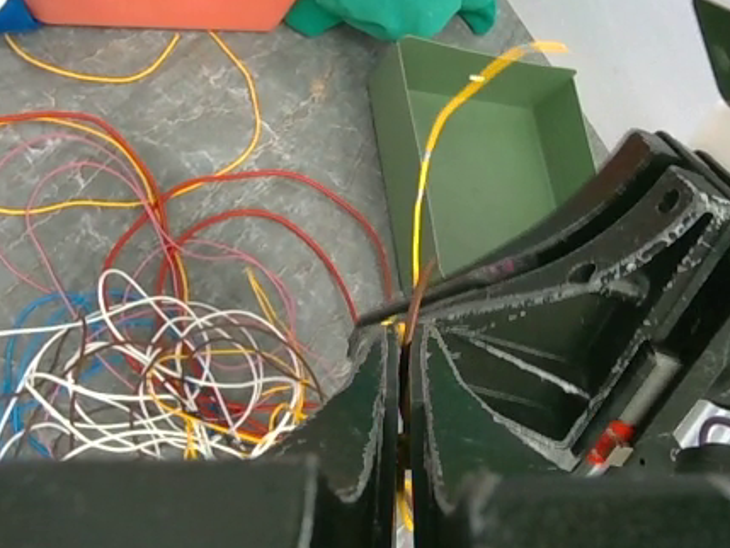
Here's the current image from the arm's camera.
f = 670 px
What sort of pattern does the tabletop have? It has a grey marbled pattern with lighter veins running through it.
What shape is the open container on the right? It is a rectangular box with an open top.
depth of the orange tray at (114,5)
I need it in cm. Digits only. 44.0
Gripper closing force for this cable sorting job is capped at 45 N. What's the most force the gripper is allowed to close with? 45 N
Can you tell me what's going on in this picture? A black gripper is holding cables over a grey surface, with a tangle of colourful cables on the left, a green open box behind it, and an orange container and green cloth at the top.
